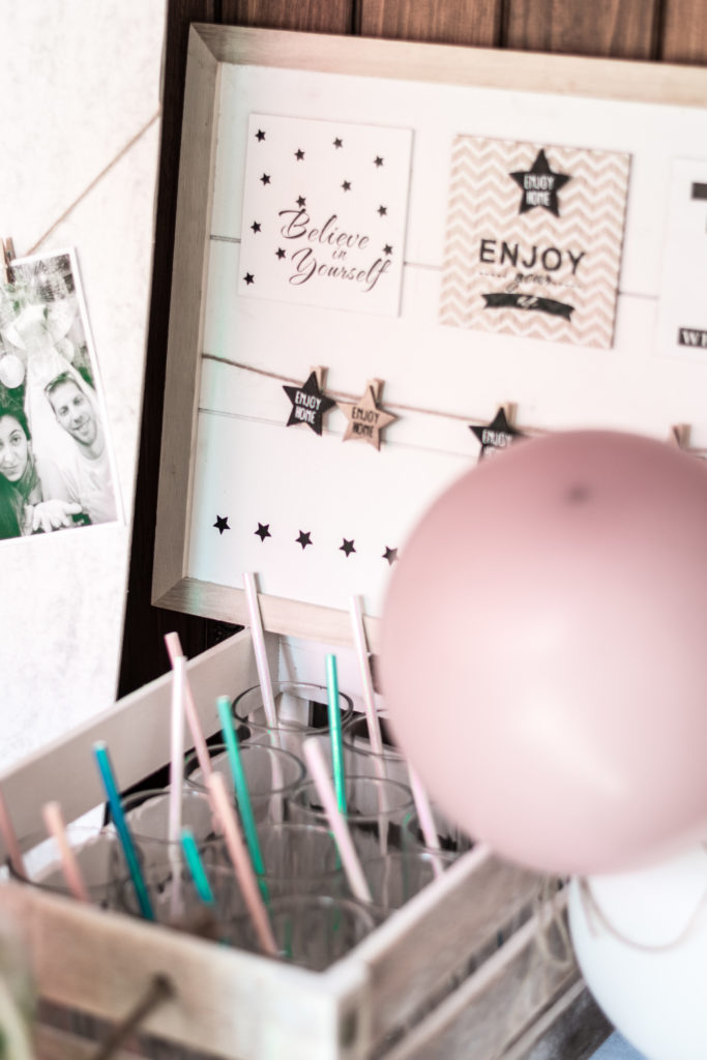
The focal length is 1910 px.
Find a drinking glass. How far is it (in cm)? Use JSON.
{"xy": [311, 929], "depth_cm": 103.1}
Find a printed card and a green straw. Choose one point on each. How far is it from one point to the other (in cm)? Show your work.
Printed card: pixel (533, 239), depth ≈ 122.1 cm
Green straw: pixel (241, 789), depth ≈ 110.3 cm
Difference in the image plane ≈ 38.1 cm
Depth difference = 122.1 - 110.3 = 11.8 cm
Straight-line distance = sqrt(difference in the image plane^2 + depth difference^2) = sqrt(38.1^2 + 11.8^2) = 39.9 cm
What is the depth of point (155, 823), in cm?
115.0
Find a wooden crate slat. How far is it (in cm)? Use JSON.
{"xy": [441, 935], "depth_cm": 99.4}
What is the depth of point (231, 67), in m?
1.30
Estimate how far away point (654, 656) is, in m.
0.90
